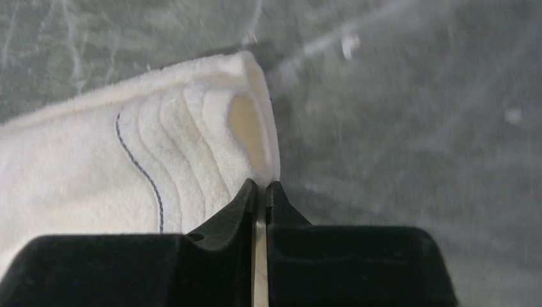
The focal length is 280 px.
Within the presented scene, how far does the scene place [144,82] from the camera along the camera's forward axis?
0.164m

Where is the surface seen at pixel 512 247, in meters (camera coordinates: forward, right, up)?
(0.127, 0.109, -0.044)

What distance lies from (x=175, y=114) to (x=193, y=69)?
2.7 centimetres

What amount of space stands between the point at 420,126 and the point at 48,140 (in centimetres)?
23.5

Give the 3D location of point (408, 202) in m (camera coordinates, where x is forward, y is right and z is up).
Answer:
(0.136, 0.065, -0.025)

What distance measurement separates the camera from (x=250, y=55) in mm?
143

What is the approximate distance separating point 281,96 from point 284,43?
2.6 centimetres

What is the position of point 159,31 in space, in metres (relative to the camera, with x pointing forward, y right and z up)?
(0.157, -0.066, 0.069)

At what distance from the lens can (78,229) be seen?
0.197 m

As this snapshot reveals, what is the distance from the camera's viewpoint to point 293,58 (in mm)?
139

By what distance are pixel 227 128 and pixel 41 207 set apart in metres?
0.169

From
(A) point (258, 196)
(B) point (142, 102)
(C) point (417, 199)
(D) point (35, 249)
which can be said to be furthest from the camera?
(B) point (142, 102)

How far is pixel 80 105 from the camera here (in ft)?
0.598

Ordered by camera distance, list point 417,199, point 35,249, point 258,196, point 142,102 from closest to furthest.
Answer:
point 35,249 → point 258,196 → point 417,199 → point 142,102

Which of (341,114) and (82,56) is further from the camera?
(82,56)

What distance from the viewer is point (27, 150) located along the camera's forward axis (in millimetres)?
199

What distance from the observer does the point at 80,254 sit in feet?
0.106

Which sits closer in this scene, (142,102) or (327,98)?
(327,98)

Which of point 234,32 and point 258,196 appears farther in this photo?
point 234,32

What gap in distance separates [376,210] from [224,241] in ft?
0.320

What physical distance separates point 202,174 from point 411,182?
0.362 ft

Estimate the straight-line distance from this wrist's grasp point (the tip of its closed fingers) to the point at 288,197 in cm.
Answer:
1.5

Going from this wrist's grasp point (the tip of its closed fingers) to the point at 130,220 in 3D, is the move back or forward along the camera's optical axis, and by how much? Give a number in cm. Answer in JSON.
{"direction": "forward", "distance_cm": 3.3}

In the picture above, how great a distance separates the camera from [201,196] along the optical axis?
0.162 m

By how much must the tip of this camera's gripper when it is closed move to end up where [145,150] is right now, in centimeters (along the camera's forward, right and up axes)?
(1.8, -7.3, 2.0)

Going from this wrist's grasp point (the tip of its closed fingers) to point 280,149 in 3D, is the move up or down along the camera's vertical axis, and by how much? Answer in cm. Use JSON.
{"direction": "up", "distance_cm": 2.0}

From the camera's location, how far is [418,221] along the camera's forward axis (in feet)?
0.448
